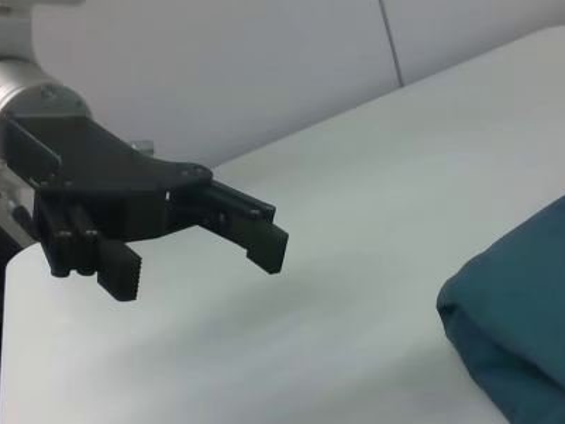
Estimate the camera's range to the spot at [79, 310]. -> About 67.2 centimeters.
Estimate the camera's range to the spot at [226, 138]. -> About 84.8 centimeters.
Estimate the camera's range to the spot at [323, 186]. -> About 72.7 centimeters.
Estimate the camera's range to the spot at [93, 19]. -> About 76.5 centimeters.
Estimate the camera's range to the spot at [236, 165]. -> About 82.8 centimeters.
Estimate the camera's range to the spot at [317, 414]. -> About 47.0 centimeters.
